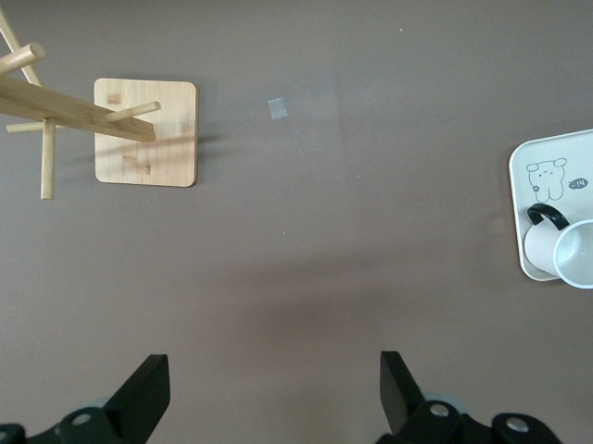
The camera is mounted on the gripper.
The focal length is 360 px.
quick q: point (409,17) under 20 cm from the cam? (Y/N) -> N
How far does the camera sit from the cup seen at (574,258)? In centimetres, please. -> 55.0
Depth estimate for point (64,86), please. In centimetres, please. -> 56.1
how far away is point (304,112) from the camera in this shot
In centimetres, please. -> 54.9
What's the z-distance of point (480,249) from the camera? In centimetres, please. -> 56.3
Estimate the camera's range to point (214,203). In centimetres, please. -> 57.3
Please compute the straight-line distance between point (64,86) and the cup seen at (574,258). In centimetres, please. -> 84.2
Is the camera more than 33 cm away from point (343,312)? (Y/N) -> Y
